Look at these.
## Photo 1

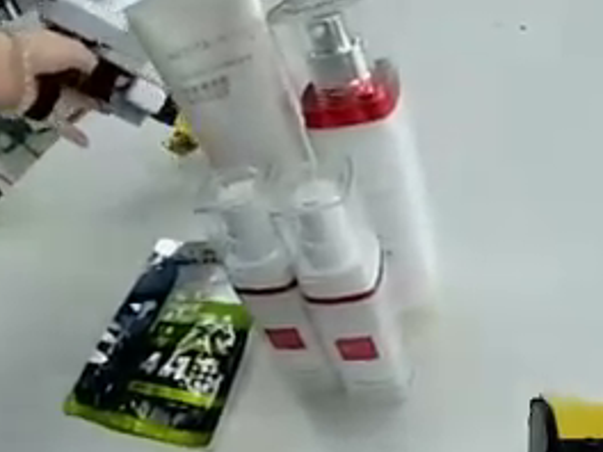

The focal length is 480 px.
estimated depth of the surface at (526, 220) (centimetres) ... 27.5
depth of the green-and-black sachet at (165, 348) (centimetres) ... 28.4
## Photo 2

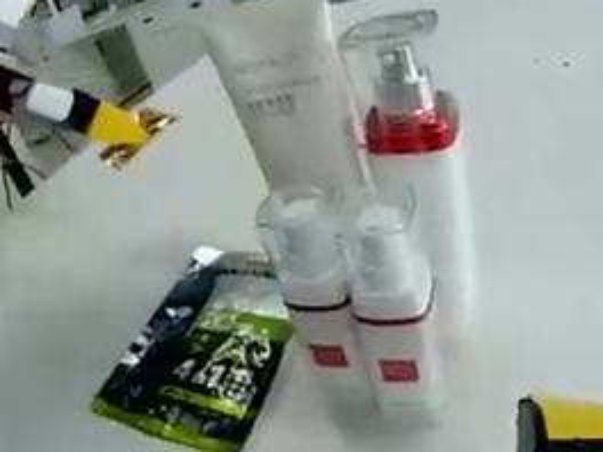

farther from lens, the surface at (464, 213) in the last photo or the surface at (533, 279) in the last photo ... surface at (533, 279) in the last photo
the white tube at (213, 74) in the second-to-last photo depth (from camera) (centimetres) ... 19.6
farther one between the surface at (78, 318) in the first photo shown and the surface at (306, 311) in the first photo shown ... surface at (78, 318) in the first photo shown
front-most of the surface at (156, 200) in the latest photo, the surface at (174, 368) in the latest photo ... surface at (174, 368) in the latest photo
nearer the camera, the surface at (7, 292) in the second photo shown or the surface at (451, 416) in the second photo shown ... surface at (451, 416) in the second photo shown
